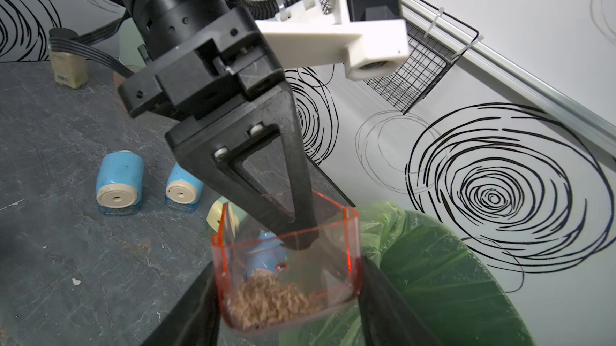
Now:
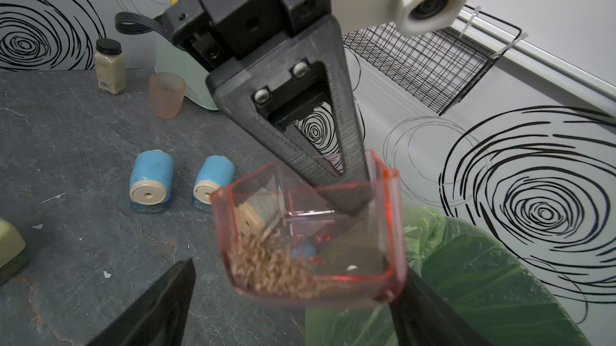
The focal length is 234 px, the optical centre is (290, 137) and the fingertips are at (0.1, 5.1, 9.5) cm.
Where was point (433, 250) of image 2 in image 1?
[394, 241]
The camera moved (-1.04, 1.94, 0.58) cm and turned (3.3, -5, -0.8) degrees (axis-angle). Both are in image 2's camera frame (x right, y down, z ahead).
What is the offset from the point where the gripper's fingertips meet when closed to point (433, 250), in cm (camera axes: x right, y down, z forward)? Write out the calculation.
Match in image 1: (394, 241)
Lens distortion: small
Corrected for the turn = (394, 241) rotated by (-3.3, 5, 0.8) degrees = (421, 264)
Shift in y = 264 - 250 = 14 px
Pixels from centre = 264 - 137 = 127 px
Depth = (focal length · move down - pixels from centre · move ahead) / shift = (234 · 1.94 - 127 · 0.58) / 14 = (453.96 - 73.66) / 14 = 380.3 / 14 = 27.2 cm
Right of the camera ≈ 16.7 cm
Down from the camera ≈ 12.3 cm
From the fingertips = (right, down, depth) - fingertips = (16.7, 12.3, 27.2) - (0.1, 5.1, 9.5) = (16.6, 7.2, 17.7) cm
Would closing now pinch that exact spot? no
